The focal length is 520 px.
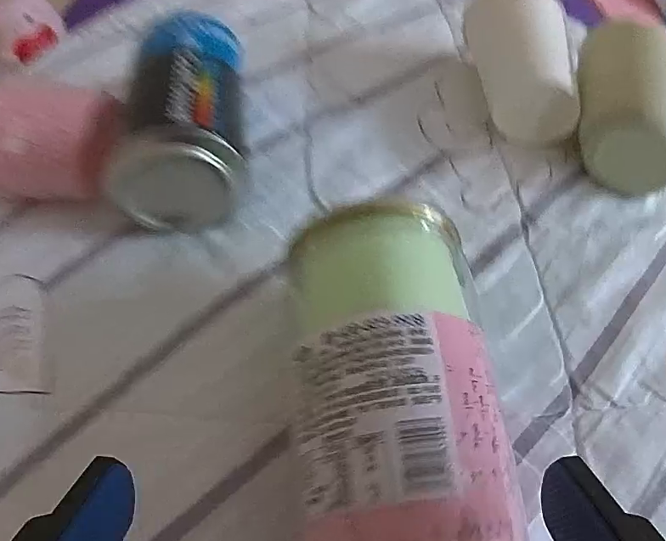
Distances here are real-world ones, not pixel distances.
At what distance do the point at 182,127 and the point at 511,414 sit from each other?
17.3 cm

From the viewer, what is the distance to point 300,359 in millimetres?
158

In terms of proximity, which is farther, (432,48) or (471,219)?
(432,48)

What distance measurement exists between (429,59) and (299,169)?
14.5 cm

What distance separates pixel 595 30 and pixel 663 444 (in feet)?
0.841

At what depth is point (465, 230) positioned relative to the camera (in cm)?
24.8

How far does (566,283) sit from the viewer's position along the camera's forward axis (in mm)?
231

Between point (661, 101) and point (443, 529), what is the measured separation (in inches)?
9.85

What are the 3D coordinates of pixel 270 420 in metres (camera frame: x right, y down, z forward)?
(-0.023, 0.056, 0.189)

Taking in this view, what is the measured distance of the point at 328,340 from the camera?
15.0cm

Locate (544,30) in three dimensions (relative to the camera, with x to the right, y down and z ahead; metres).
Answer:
(0.122, -0.143, 0.267)

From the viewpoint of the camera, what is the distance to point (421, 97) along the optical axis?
0.311 metres

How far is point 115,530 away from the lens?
0.095m

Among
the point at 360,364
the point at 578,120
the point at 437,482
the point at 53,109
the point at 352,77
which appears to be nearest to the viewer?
the point at 437,482

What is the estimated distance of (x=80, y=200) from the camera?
0.251 meters

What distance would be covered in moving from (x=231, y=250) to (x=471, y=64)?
222 millimetres

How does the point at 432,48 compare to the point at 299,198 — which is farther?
the point at 432,48

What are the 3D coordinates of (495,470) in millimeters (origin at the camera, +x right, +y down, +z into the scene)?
(43, 52, 126)

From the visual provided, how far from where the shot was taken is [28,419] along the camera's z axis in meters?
0.182

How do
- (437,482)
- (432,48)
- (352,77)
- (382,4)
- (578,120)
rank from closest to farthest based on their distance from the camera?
(437,482) < (578,120) < (352,77) < (432,48) < (382,4)

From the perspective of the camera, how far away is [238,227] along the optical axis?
0.243 metres

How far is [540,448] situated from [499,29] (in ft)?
0.746

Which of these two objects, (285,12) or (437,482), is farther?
(285,12)
